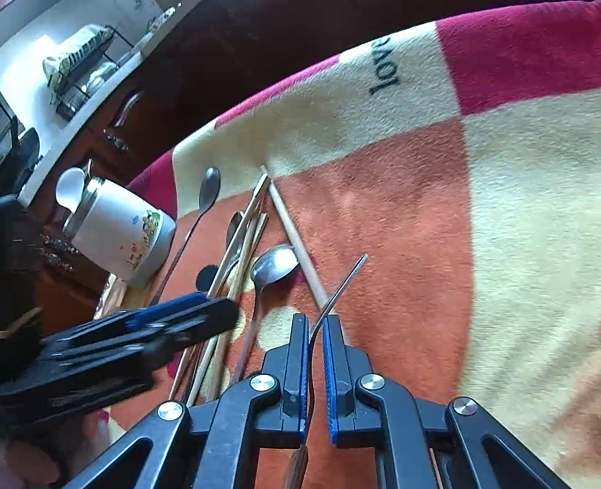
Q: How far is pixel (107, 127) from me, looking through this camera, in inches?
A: 32.0 in
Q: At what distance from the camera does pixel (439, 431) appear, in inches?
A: 2.4 in
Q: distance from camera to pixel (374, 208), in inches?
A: 7.3 in
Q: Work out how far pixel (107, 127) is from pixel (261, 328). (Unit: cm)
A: 100.2 cm
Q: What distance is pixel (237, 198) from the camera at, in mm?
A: 292 mm
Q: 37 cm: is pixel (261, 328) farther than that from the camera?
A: No
